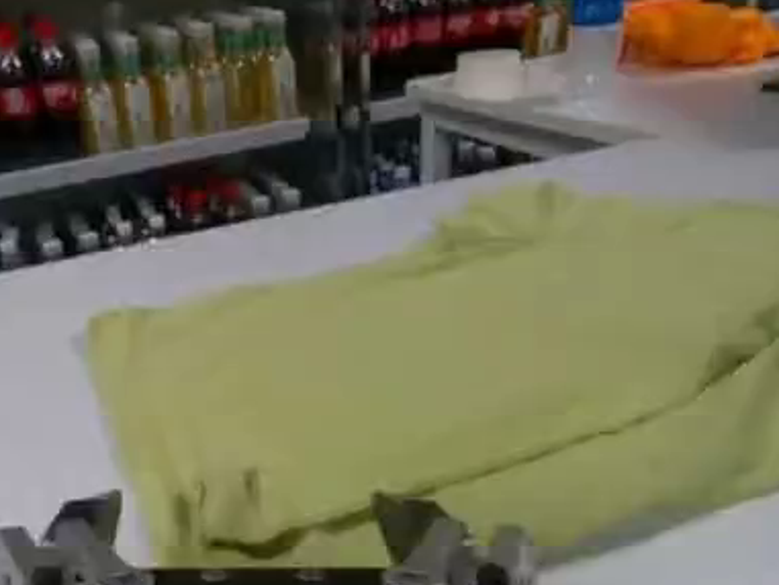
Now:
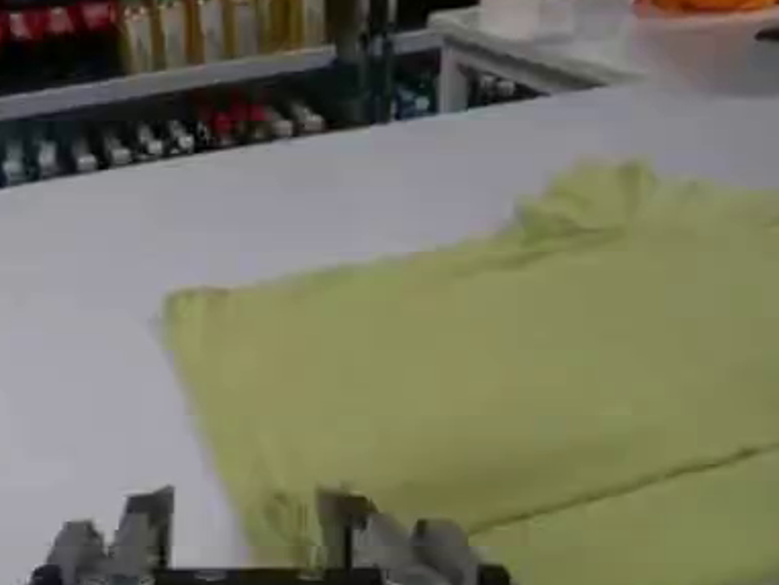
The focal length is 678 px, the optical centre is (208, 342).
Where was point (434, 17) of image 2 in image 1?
[411, 84]
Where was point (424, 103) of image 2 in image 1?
[404, 172]
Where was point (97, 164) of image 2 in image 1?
[62, 249]
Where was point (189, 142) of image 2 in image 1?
[159, 221]
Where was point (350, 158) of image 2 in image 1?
[339, 236]
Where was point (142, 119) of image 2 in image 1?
[109, 201]
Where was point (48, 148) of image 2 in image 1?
[9, 234]
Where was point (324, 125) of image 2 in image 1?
[301, 198]
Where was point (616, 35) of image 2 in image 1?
[604, 94]
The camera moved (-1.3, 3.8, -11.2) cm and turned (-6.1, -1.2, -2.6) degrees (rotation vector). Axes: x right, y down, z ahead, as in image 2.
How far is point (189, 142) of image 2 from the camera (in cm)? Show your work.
In image 1: (159, 221)
Lens distortion: small
With the camera's turn undone = (159, 221) rotated by (6.1, 1.2, 2.6) degrees = (180, 143)
Parallax in x = 180 - 189 = -9 px, too small to triangulate
Estimated depth ~ 143.7 cm
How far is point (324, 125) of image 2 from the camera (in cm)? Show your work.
In image 1: (301, 198)
Lens distortion: small
With the camera's turn undone = (301, 198) rotated by (6.1, 1.2, 2.6) degrees = (327, 125)
Parallax in x = 327 - 324 = 3 px, too small to triangulate
Estimated depth ~ 154.9 cm
